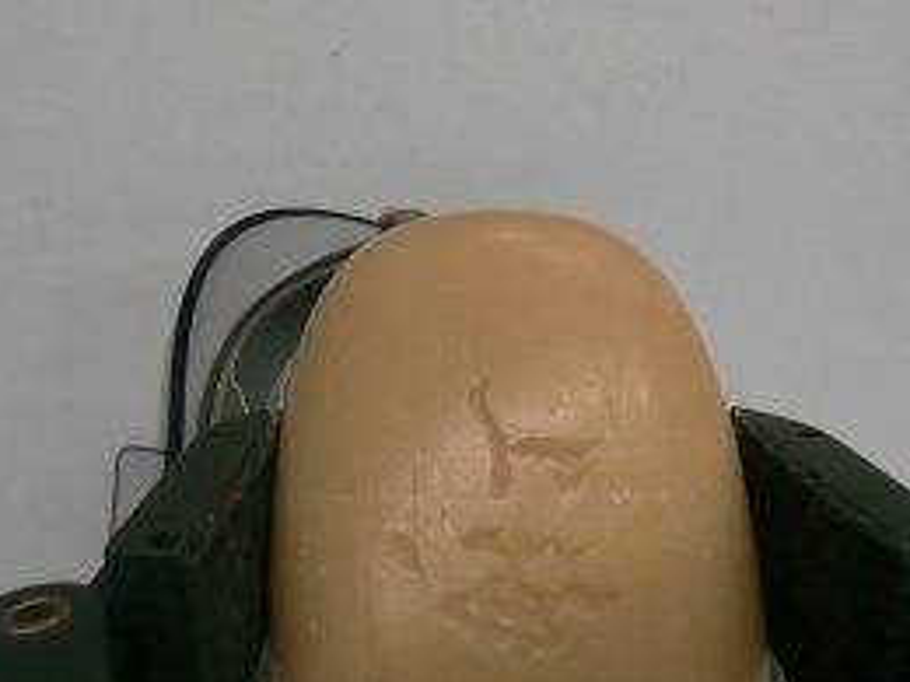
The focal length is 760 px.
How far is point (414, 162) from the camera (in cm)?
21.0
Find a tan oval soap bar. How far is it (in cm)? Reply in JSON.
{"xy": [519, 627], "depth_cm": 7.4}
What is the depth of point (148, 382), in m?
0.172
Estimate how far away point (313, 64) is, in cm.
22.5
